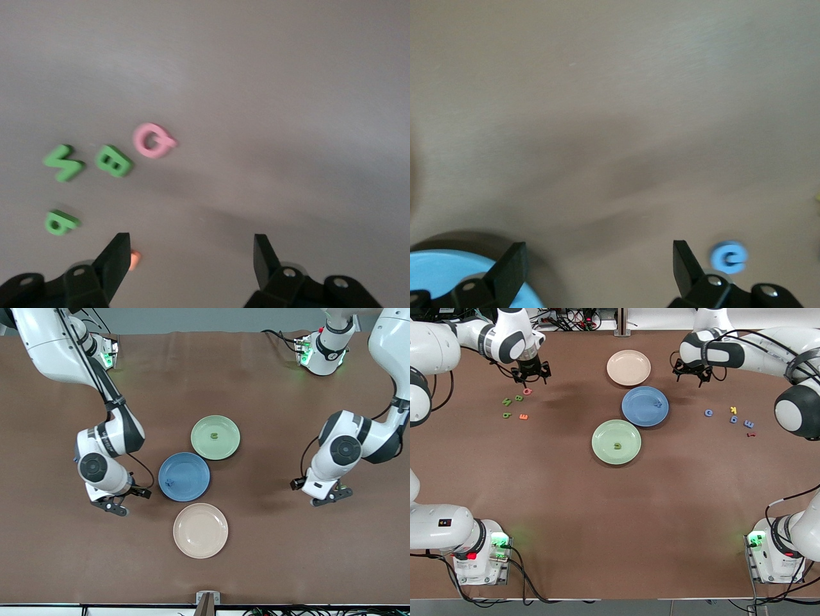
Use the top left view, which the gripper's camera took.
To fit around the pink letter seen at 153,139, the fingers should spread 37 millimetres.
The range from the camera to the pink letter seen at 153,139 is 246 millimetres.
